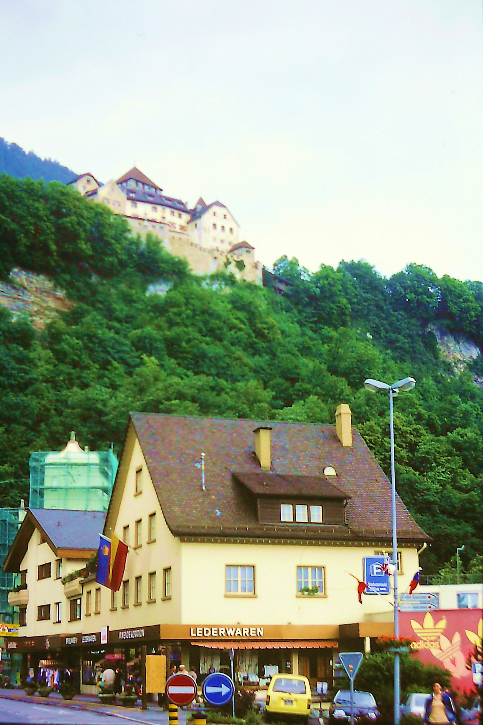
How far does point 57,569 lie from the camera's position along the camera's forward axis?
189ft

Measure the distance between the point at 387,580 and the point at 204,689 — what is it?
15.9 metres

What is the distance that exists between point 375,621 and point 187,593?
8.12 metres

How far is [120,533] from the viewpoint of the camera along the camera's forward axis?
162 feet

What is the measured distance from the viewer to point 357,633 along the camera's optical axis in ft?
134

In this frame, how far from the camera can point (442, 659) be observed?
115 ft

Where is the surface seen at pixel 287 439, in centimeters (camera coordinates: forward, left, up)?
(4944, -226, -378)

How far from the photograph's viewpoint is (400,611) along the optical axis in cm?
3850

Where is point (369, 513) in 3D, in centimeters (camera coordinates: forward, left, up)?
(4628, -593, -700)

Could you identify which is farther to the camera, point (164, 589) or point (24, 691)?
point (24, 691)

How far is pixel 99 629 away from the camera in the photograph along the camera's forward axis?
49.7 m

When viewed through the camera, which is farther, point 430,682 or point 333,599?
point 333,599

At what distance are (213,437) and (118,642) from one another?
33.9 feet

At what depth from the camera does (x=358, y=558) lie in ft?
146

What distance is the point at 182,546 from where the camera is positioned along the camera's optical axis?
135ft

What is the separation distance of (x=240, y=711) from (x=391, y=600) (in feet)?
54.8

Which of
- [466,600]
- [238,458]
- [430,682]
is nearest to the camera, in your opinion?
[430,682]

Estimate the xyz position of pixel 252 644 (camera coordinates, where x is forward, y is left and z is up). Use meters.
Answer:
(40.69, -0.45, -11.44)

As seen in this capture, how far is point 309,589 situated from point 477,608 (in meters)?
9.01

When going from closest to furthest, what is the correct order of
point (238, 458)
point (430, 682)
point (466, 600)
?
point (430, 682) → point (466, 600) → point (238, 458)

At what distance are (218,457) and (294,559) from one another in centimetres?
628

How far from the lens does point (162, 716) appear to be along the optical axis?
108ft

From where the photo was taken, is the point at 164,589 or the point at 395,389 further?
the point at 164,589
